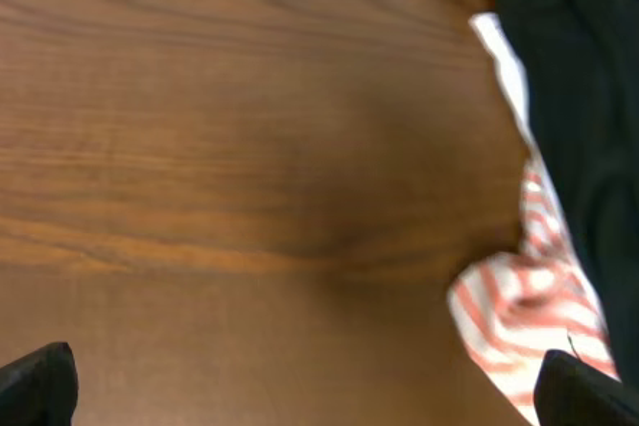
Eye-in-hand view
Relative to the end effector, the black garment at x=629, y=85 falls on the right.
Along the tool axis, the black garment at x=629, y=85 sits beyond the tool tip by 29.2cm.
